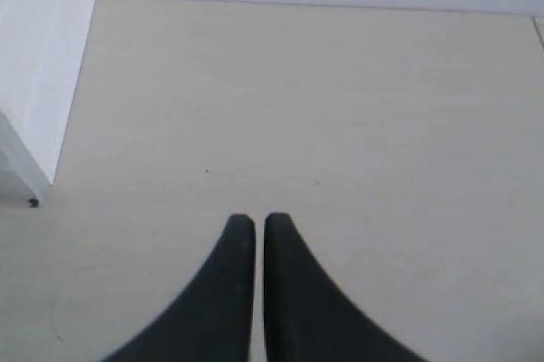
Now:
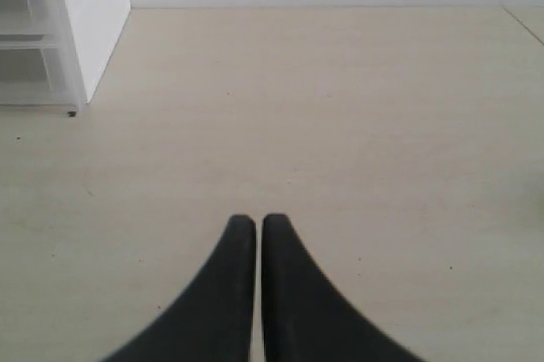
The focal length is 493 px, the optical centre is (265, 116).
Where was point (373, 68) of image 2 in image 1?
[370, 130]
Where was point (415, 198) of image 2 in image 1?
hidden
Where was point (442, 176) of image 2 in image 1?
[419, 322]
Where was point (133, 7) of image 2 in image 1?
out of view
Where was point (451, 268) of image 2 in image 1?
out of view
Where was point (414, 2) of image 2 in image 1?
[431, 7]
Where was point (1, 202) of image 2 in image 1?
out of view
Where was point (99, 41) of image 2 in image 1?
[58, 99]
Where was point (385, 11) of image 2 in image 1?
[397, 16]
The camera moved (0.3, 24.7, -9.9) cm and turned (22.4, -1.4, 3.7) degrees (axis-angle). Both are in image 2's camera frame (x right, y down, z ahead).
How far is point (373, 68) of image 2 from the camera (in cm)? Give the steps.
Match in image 1: (370, 130)
Lens distortion: small
With the camera's turn undone = (370, 130) rotated by (-22.4, 1.4, -3.7) degrees = (400, 328)
Shift in y = 328 - 68 = 260 px
Pixels from centre = 328 - 116 = 212 px
Depth = (focal length * move down - pixels from centre * move ahead) / shift = (493 * 24.7 - 212 * (-9.9)) / 260 = (12177.1 - (-2098.8)) / 260 = 14275.9 / 260 = 54.9 cm
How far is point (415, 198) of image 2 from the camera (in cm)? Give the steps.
Match in image 1: hidden, so can't triangulate
Estimated depth ≈ 38.3 cm
